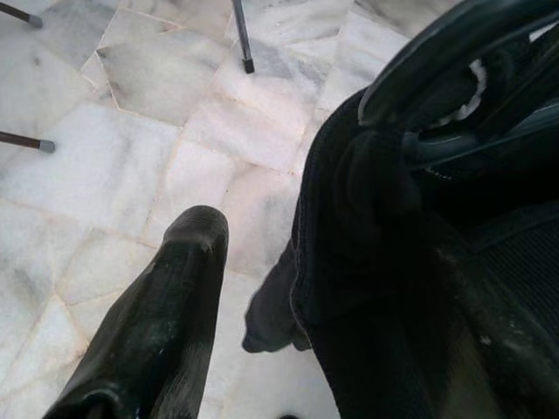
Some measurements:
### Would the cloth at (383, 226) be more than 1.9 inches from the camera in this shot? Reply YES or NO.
YES

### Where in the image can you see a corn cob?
corn cob not found

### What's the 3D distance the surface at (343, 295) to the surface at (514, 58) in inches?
2.7

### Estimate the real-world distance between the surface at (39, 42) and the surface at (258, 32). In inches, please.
22.2

